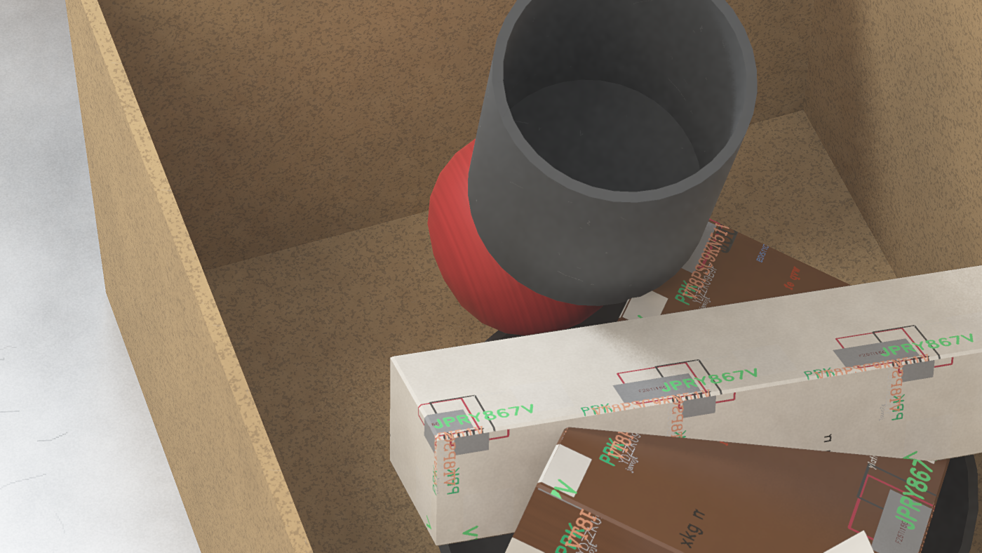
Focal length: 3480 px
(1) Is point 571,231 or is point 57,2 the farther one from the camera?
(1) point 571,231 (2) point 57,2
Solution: (2)
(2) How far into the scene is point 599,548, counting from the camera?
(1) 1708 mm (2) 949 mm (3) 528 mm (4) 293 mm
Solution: (2)
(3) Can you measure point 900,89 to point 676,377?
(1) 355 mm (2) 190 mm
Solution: (2)
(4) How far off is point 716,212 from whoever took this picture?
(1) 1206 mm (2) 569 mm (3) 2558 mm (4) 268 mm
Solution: (1)
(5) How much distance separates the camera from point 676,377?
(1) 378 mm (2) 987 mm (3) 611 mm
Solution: (2)
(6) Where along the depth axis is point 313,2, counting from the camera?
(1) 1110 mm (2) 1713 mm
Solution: (1)
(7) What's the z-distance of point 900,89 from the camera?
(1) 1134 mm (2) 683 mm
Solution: (1)
